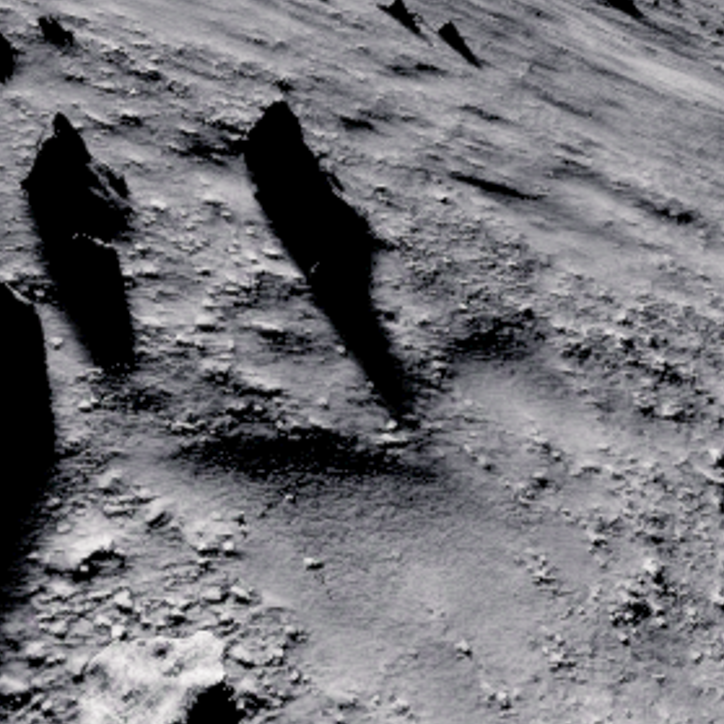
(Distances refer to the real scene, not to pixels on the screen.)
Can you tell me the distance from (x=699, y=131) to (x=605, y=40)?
5.75m

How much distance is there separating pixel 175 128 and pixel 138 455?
2.82 m

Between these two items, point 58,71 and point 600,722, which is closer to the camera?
point 600,722

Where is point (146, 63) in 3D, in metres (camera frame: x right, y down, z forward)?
(-1.56, -2.19, 5.90)

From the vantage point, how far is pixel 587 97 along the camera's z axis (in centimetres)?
1122

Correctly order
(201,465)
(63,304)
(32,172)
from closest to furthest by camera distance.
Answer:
(201,465) < (63,304) < (32,172)

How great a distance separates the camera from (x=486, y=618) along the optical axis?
3.23 m

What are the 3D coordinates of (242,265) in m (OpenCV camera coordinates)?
(-0.61, -0.53, 4.37)

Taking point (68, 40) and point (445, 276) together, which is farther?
point (68, 40)

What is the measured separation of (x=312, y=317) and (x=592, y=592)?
5.98ft

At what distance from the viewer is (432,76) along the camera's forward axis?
8760mm

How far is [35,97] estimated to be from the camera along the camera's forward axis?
486 centimetres

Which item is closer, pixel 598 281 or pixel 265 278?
pixel 265 278

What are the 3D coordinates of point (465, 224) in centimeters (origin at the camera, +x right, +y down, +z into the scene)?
(77, -104, 597)

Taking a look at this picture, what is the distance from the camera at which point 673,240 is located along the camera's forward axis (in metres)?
7.68

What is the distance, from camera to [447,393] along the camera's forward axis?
4.23 m

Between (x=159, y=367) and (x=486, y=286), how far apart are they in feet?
8.06

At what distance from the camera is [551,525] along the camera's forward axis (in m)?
3.77

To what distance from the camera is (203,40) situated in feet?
22.1

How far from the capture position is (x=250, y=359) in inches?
151

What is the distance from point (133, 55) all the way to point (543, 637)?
15.8 feet

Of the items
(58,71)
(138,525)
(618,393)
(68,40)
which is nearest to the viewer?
(138,525)

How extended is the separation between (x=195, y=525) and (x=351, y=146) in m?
3.93
